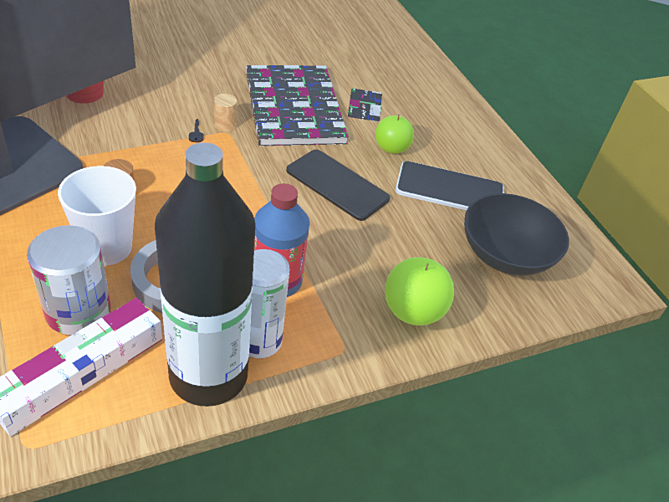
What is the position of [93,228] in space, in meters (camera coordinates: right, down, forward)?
(-0.281, -0.026, 0.818)

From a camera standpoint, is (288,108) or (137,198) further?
(288,108)

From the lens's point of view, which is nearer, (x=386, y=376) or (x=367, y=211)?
(x=386, y=376)

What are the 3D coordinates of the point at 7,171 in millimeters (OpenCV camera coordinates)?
(-442, -108, 952)

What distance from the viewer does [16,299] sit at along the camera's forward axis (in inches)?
32.54

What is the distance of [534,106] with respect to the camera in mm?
2401

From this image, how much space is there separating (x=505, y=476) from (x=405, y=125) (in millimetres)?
779

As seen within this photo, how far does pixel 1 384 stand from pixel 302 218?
0.359 metres

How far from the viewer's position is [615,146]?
1.900 metres

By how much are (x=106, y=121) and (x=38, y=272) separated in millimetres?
416

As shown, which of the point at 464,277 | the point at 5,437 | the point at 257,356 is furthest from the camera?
the point at 464,277

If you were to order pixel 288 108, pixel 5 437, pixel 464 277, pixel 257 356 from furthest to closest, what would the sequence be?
pixel 288 108
pixel 464 277
pixel 257 356
pixel 5 437

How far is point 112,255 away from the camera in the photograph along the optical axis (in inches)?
34.12

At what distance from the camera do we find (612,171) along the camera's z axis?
1927 mm

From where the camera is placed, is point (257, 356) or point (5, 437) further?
point (257, 356)

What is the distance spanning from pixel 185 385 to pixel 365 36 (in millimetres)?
854

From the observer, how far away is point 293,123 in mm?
1107

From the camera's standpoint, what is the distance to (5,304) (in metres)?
0.821

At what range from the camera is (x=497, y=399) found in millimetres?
1557

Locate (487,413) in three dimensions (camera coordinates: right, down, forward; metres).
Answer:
(0.334, 0.354, 1.529)

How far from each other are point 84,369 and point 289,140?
49.7 centimetres

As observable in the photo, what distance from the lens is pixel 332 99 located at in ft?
3.824

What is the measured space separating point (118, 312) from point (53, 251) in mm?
98
